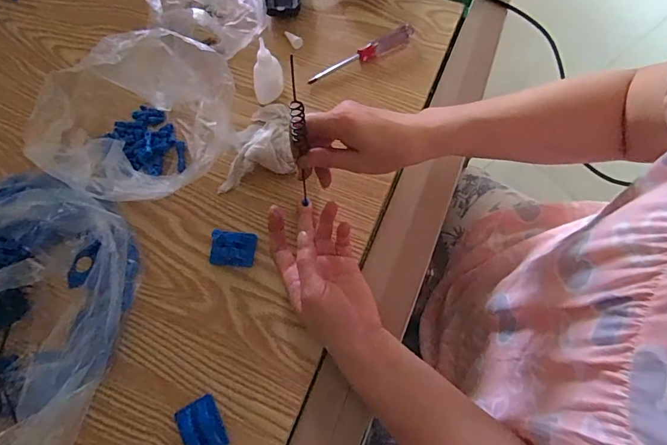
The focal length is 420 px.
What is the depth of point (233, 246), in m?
0.414
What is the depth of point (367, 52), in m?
0.519
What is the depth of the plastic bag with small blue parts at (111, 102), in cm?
43.8
